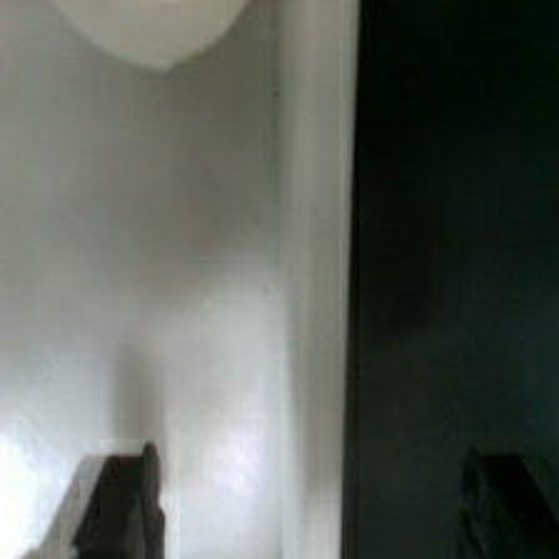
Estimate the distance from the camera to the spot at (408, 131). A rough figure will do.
about 98 millimeters

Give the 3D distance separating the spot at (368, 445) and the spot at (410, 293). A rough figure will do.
about 28 millimeters

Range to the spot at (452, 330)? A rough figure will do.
about 112 millimeters

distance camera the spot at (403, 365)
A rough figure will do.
about 112 millimeters

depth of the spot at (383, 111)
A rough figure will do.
about 96 millimeters

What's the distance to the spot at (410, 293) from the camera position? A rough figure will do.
about 108 millimeters

